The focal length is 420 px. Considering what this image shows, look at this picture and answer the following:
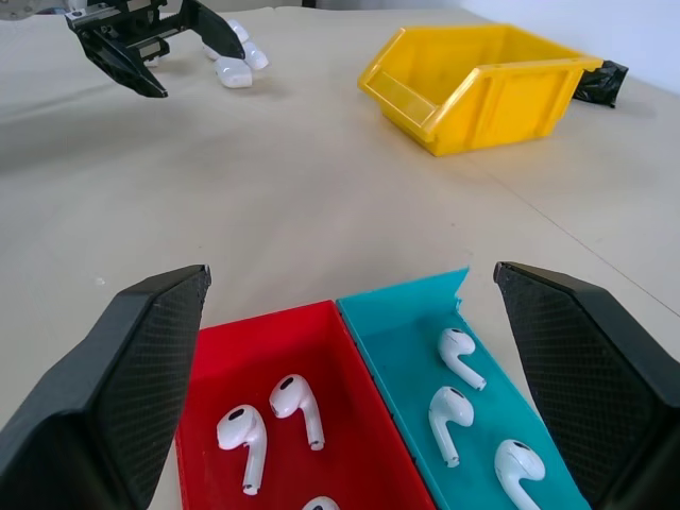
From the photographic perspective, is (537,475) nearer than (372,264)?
Yes

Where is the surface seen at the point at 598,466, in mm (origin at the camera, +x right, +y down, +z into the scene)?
(42, 34, 66)

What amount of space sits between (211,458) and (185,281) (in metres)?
0.118

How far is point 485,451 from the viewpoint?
183 millimetres

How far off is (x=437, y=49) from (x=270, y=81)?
190 mm

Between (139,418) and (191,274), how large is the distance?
3.6 centimetres

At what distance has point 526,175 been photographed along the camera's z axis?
37.6cm

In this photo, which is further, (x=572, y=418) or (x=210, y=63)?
(x=210, y=63)

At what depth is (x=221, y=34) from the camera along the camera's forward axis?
13.79 inches

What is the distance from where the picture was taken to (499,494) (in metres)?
0.171

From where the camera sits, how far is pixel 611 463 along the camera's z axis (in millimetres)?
63

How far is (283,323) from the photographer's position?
19.4 cm

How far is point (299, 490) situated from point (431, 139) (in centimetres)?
29.2

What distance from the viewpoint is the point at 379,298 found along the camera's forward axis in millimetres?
208

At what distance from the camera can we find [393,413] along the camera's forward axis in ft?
0.533

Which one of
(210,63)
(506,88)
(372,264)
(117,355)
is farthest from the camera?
(210,63)

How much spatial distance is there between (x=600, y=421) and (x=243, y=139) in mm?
359

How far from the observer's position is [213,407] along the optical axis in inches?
7.45

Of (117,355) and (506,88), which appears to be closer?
(117,355)

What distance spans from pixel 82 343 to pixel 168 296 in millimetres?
18

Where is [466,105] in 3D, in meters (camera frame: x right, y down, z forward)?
(0.112, -0.125, 0.351)

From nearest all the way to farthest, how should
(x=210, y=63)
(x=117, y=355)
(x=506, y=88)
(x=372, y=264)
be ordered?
(x=117, y=355), (x=372, y=264), (x=506, y=88), (x=210, y=63)

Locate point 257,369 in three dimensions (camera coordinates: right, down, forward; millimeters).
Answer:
(-36, 55, 201)
